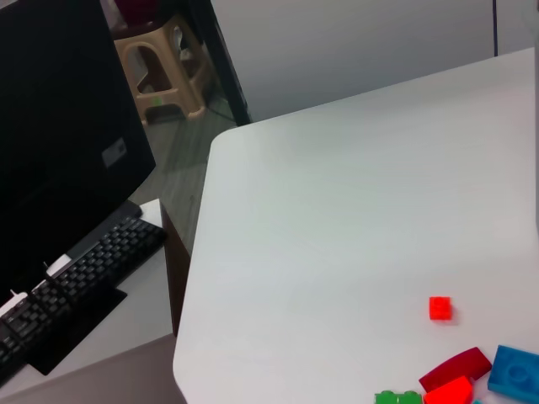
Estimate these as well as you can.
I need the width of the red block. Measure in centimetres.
Maybe 1.6 cm.
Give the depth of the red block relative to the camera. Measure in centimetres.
Depth: 39.2 cm.
